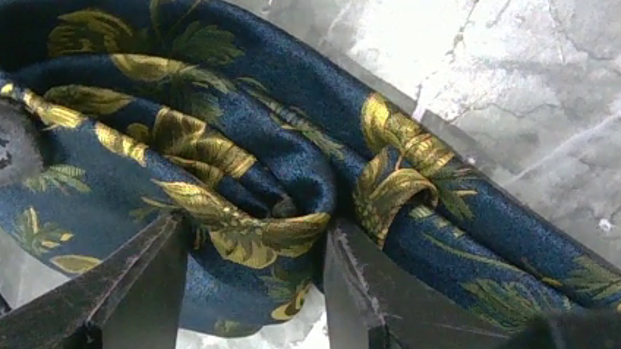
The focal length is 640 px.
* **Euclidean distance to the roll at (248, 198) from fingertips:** 1.3 cm.
